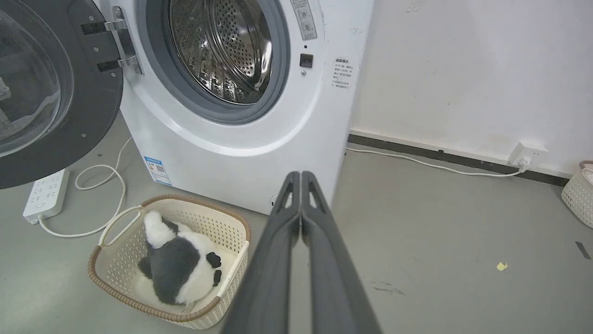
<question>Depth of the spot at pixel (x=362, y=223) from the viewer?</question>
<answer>0.725 metres.</answer>
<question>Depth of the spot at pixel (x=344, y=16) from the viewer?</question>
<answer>0.327 metres.</answer>
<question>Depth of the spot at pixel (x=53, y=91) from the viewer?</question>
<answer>0.416 metres.</answer>
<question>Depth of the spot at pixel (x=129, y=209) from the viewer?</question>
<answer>0.517 metres.</answer>
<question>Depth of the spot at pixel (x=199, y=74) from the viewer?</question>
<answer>0.614 metres.</answer>
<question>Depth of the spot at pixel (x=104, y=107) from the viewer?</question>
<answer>0.498 metres.</answer>
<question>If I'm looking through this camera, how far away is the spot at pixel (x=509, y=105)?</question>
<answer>0.788 metres.</answer>
